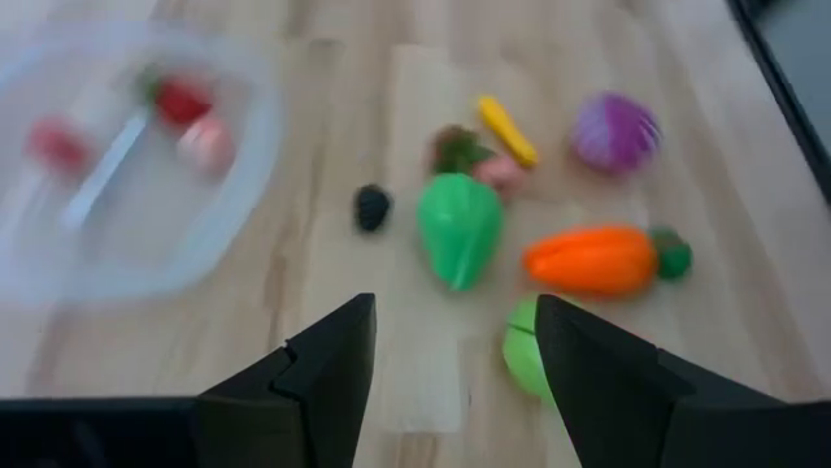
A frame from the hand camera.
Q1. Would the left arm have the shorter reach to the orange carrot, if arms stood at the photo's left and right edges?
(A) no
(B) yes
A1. A

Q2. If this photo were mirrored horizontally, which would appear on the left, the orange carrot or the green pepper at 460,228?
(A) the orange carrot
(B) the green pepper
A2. A

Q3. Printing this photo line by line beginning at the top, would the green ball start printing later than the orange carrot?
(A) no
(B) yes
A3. B

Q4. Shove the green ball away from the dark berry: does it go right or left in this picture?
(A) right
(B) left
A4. A

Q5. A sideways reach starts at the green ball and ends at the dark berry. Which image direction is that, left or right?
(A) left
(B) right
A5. A

